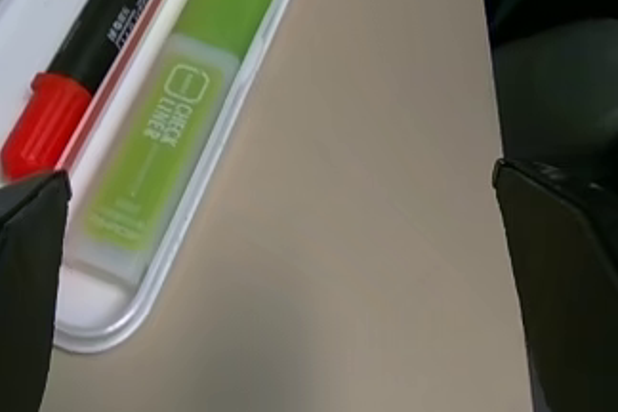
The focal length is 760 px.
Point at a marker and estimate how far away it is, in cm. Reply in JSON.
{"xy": [61, 90], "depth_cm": 22.3}
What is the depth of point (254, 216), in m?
0.229
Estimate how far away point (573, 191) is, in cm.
10.1
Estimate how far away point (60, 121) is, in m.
0.221
